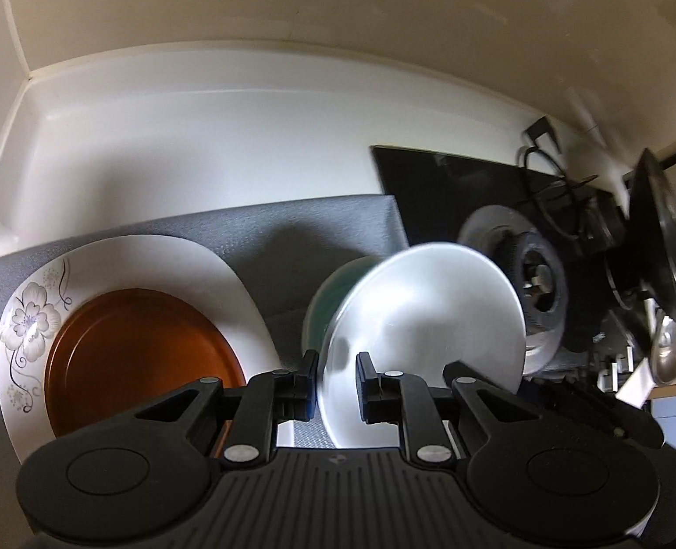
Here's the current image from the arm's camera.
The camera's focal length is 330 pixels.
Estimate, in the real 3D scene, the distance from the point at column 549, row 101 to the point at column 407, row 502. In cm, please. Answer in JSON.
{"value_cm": 58.6}
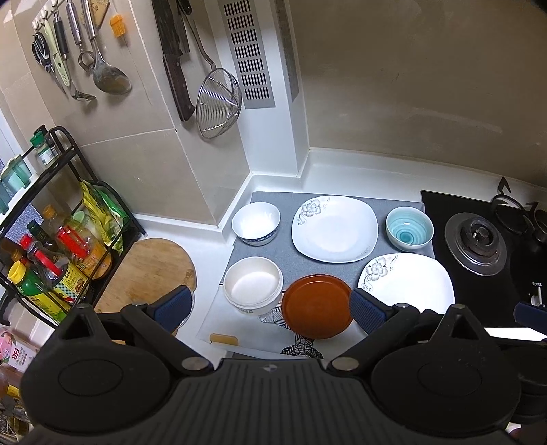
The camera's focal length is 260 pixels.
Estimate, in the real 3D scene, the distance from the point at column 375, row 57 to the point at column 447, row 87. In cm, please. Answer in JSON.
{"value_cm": 20.8}
